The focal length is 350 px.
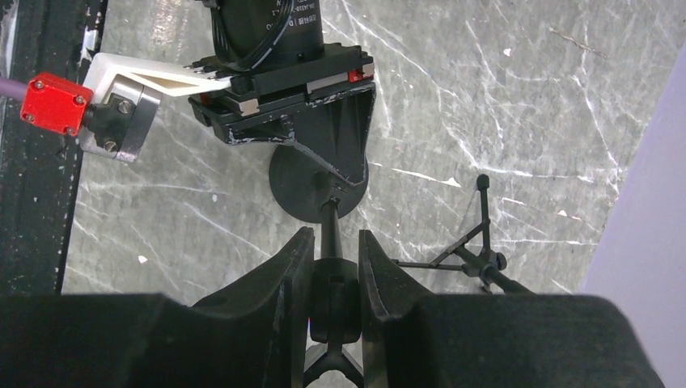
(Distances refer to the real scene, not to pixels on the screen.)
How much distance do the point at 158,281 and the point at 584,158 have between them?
592mm

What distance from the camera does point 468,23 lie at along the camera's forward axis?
42.0 centimetres

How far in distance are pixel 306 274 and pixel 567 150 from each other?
503 mm

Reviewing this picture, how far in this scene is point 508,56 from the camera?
442 millimetres

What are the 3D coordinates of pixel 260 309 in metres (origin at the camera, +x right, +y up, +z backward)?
(-0.017, -0.022, -0.066)

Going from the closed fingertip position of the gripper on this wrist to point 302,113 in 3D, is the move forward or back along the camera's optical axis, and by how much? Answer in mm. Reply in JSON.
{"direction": "forward", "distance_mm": 59}

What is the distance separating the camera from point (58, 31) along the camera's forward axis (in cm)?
32.7

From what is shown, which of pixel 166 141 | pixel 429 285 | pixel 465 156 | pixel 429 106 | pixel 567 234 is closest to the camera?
pixel 166 141

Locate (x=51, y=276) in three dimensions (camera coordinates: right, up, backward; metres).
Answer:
(-0.321, -0.090, -0.374)

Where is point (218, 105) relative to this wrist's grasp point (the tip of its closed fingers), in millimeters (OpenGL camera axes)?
(-64, 65, -37)

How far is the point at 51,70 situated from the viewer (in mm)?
333

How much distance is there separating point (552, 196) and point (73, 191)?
1.971ft

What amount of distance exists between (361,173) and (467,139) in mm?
241

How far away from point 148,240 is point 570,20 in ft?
1.92

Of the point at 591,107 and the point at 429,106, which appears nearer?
the point at 429,106

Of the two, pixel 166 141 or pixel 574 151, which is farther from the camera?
pixel 574 151

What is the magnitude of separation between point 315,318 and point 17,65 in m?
0.39

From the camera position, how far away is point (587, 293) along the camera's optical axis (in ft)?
1.86

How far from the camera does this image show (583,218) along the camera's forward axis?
533 millimetres

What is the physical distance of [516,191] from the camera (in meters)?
0.49

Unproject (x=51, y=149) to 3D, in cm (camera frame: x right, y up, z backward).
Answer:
(-29.8, 4.2, -34.7)

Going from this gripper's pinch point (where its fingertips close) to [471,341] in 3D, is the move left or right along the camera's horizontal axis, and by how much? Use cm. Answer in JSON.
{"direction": "right", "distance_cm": 1.6}

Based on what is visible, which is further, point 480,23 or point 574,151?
point 574,151

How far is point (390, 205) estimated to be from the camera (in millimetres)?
451

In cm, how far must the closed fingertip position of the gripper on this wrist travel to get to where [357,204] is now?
28.5

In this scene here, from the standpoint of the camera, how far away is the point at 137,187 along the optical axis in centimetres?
37.6

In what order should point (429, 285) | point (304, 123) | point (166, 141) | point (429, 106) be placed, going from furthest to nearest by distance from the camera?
point (429, 285)
point (429, 106)
point (166, 141)
point (304, 123)
